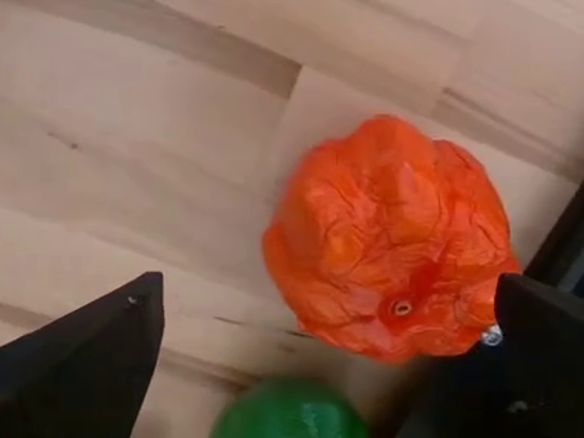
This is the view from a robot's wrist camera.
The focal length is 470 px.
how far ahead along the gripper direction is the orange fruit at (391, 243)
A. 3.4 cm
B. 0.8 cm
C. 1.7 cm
A.
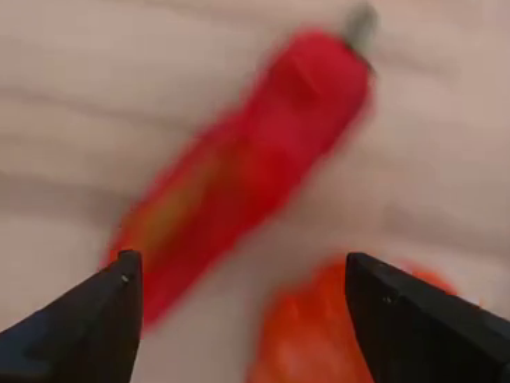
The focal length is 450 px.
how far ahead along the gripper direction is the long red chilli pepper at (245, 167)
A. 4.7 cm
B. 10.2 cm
A.
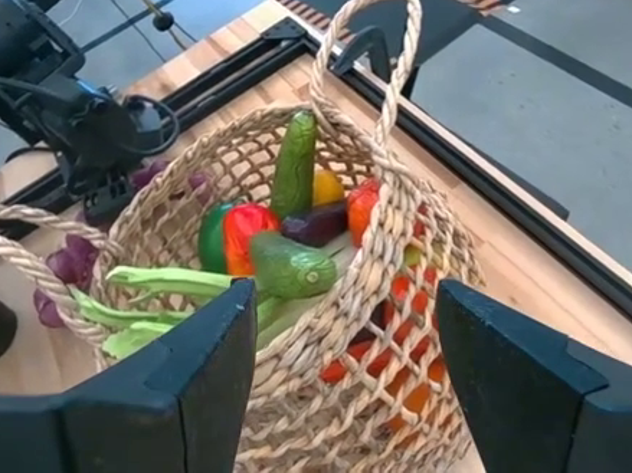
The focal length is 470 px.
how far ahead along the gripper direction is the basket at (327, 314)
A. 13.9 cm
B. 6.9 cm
A.
